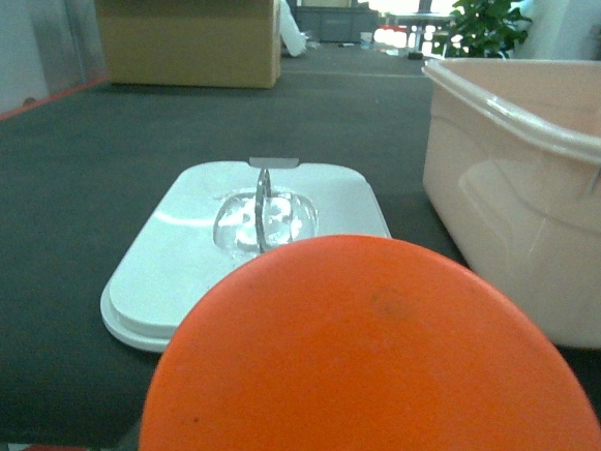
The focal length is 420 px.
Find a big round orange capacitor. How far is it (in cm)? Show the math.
Location: (373, 372)
Edge pixels: (158, 365), (568, 365)
Span in the image = 568 - 158 = 410 px
Actual span ≈ 6.7 cm
Depth = focal length * actual span / span in the image = 420 * 6.7 / 410 = 6.9 cm
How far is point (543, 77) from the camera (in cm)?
45.1
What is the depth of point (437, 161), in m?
0.44
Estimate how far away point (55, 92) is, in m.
1.07
